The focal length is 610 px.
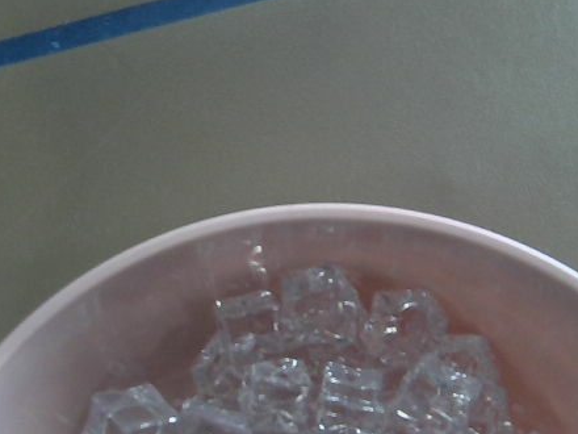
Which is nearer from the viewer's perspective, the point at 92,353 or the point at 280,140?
the point at 92,353

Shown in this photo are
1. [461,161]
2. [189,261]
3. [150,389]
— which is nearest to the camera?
[189,261]

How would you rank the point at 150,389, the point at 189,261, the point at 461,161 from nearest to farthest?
the point at 189,261, the point at 150,389, the point at 461,161

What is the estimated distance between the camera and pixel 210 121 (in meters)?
0.235

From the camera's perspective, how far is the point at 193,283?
162mm

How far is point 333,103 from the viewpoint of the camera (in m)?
0.234

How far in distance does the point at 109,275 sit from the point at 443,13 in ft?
0.551

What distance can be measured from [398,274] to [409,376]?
1.28 inches

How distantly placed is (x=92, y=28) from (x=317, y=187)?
108 mm

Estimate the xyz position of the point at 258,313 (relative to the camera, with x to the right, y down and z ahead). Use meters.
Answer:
(-0.009, 0.030, 0.185)

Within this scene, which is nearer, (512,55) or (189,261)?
(189,261)

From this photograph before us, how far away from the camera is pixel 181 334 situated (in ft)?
0.602

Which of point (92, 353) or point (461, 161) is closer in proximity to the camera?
point (92, 353)

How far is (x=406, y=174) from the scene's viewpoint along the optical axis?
232 millimetres

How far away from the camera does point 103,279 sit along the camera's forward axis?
13.3 cm

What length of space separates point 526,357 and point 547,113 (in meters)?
0.100

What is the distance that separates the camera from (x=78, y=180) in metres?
0.235

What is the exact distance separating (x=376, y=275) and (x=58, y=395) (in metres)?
0.097

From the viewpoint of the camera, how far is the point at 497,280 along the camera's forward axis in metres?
0.156

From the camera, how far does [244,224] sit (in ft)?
0.435

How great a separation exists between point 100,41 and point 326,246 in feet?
0.455

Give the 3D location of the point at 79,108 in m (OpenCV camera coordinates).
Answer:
(-0.082, -0.042, 0.237)

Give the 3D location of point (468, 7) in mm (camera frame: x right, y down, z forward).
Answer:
(68, -79, 236)
